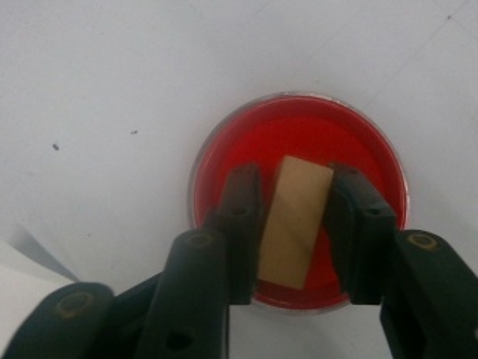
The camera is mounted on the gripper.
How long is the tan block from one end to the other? Approx. 0.036 m.
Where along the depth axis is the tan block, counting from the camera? Approx. 0.092 m.
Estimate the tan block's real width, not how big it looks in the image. Approx. 0.015 m.
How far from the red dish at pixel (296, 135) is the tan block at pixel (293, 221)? Approx. 0.040 m.
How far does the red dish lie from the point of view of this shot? Approx. 0.121 m.
